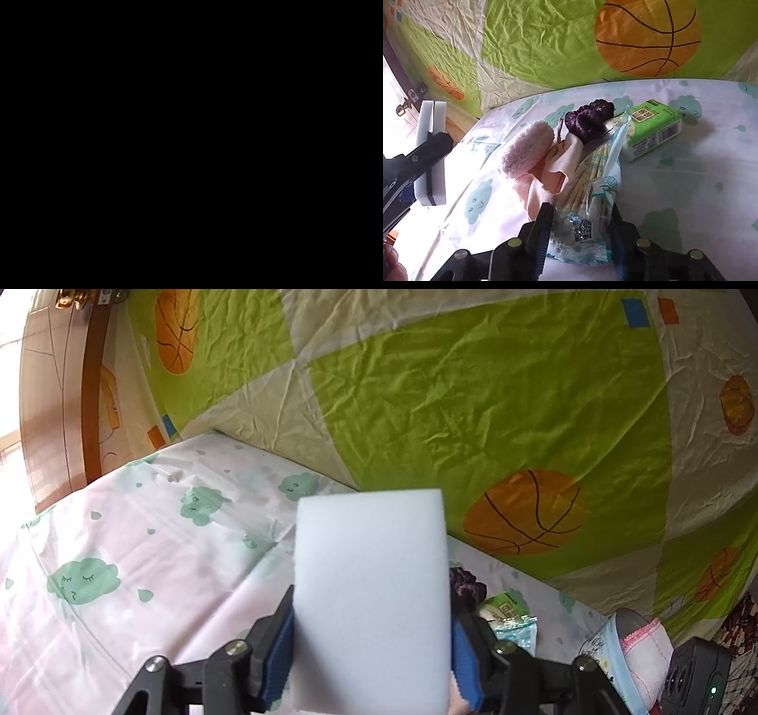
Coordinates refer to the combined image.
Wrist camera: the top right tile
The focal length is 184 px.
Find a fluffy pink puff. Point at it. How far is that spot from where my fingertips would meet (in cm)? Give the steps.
Where the fingertips would meet: pixel (578, 210), depth ≈ 12.9 cm
Fluffy pink puff: pixel (527, 149), depth ≈ 17.2 cm
Ahead = object depth - fingertip depth = 17.2 - 12.9 = 4.3 cm
Right of the fingertips ≈ -4.9 cm
Down from the fingertips ≈ -4.7 cm
Total distance = sqrt(ahead^2 + right^2 + down^2) = sqrt(4.3^2 + (-4.9)^2 + (-4.7)^2) = 8.0 cm
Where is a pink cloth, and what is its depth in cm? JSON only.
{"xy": [554, 172], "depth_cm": 16.0}
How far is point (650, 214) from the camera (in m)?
0.126
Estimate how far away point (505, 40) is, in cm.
24.5
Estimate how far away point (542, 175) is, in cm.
17.3
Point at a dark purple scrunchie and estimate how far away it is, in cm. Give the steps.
Location: (590, 120)
Edge pixels: (569, 131), (614, 111)
Size in pixels = sqrt((614 - 569)^2 + (131 - 111)^2) = 49 px
True size ≈ 5.3 cm
Depth = focal length * true size / size in pixels = 184 * 5.3 / 49 = 19.9 cm
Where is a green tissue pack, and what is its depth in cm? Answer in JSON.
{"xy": [655, 125], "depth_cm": 15.3}
